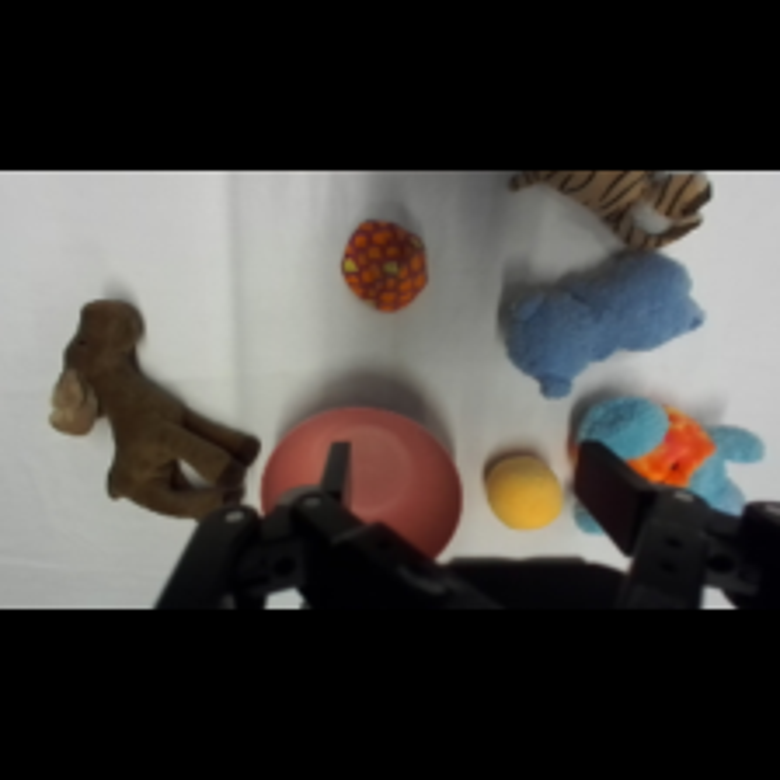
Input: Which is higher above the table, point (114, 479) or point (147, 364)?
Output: point (114, 479)
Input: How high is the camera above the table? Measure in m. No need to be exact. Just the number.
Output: 0.38
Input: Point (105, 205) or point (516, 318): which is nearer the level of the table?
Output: point (105, 205)
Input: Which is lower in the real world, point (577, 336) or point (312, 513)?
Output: point (577, 336)
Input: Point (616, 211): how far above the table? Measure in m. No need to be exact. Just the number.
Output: 0.04
